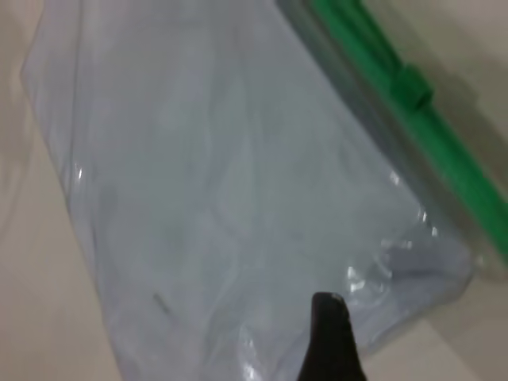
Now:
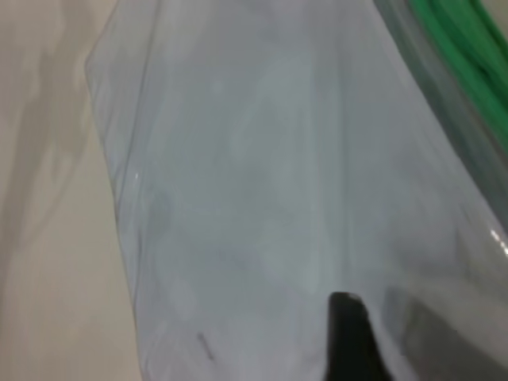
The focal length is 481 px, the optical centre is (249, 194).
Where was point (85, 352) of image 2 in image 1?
[58, 340]
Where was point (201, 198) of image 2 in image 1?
[139, 174]
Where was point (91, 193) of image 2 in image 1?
[43, 193]
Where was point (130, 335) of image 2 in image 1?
[96, 312]
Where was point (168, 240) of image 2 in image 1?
[117, 218]
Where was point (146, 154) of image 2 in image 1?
[87, 145]
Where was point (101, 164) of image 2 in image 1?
[48, 164]
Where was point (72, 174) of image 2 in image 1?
[22, 179]
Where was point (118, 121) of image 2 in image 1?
[58, 121]
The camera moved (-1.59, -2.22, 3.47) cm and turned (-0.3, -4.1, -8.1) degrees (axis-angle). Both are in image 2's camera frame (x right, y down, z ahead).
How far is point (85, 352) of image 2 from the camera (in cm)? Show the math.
In image 1: (58, 340)
Lens distortion: small
Corrected for the turn = (58, 340) rotated by (0.3, 4.1, 8.1) degrees = (79, 308)
Shift in y = 308 - 352 = -44 px
Pixels from centre = 308 - 194 = 114 px
Depth = (focal length · move down - pixels from centre · move ahead) / shift = (481 · (-2.22) - 114 · 3.47) / (-44) = (-1067.82 - 395.58) / (-44) = -1463.4 / (-44) = 33.3 cm
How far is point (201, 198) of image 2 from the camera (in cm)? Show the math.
In image 1: (139, 174)
Lens distortion: small
Corrected for the turn = (139, 174) rotated by (0.3, 4.1, 8.1) degrees = (179, 159)
Shift in y = 159 - 198 = -39 px
Pixels from centre = 159 - 194 = -35 px
Depth = (focal length · move down - pixels from centre · move ahead) / shift = (481 · (-2.22) - (-35) · 3.47) / (-39) = (-1067.82 - (-121.45)) / (-39) = -946.37 / (-39) = 24.3 cm
